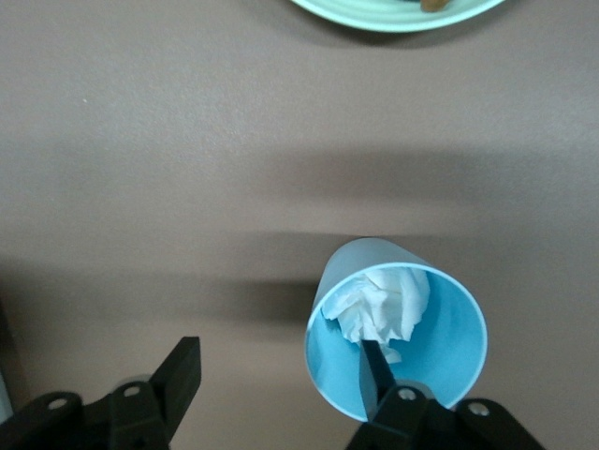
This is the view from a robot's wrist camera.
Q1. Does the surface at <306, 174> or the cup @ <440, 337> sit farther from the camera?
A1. the surface at <306, 174>

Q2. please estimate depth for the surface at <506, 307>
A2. about 233 millimeters

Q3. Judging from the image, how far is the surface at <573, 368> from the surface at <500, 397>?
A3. about 51 millimeters

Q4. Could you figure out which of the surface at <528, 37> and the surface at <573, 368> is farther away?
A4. the surface at <573, 368>

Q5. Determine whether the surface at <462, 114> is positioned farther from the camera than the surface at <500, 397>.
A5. no

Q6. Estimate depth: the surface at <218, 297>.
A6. about 237 millimeters

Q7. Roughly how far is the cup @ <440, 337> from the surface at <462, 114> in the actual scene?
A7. about 125 millimeters

